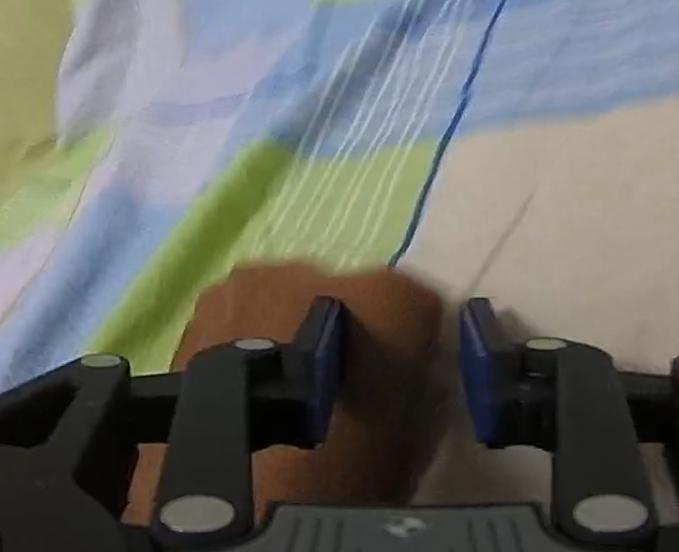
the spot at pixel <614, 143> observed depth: 0.184 metres
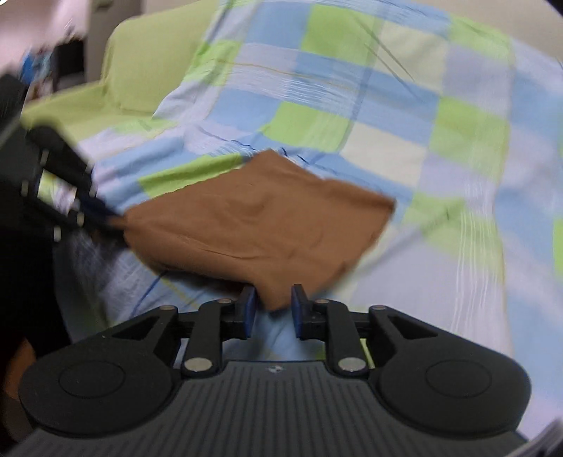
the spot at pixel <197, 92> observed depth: 0.588 metres
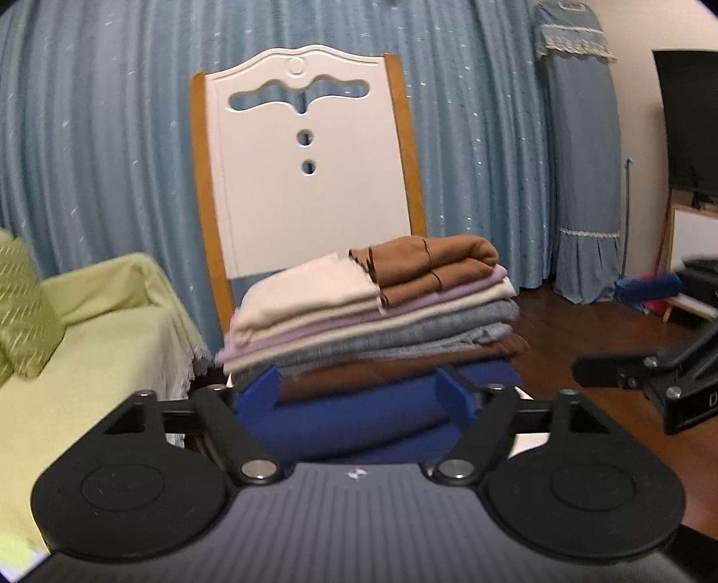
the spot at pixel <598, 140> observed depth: 1.216 metres
